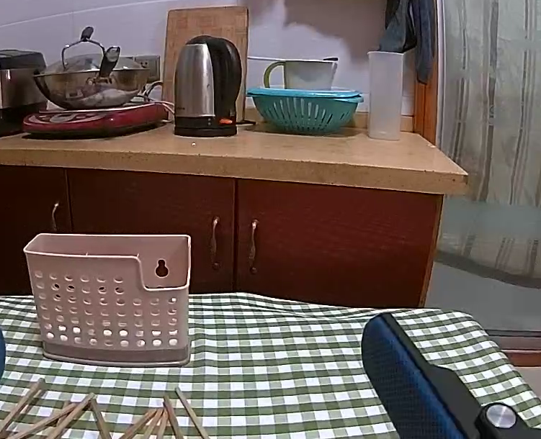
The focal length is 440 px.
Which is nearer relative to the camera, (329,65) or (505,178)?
(329,65)

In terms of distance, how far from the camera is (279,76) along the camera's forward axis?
1095 millimetres

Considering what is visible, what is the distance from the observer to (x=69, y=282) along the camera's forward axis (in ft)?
1.465

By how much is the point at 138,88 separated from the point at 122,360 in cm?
81.4

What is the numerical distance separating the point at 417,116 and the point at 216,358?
95.9 cm

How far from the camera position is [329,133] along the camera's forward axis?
1103mm

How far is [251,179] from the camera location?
786 mm

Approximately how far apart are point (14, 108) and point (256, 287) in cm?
81.7

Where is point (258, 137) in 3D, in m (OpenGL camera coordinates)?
(-0.025, 0.182, -0.981)

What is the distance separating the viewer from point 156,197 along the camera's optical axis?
82.9 cm

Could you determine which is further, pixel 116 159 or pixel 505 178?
pixel 505 178

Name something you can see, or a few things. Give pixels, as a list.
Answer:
- sliding glass door [516, 75]

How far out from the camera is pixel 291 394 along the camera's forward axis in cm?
46.4

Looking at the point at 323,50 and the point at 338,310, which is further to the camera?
the point at 323,50

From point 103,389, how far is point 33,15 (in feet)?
4.760

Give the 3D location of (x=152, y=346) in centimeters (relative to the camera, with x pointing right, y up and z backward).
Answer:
(-13.3, -14.9, -48.7)

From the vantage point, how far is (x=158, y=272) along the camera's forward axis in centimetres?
51.8

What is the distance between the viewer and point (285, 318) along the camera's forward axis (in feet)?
2.053
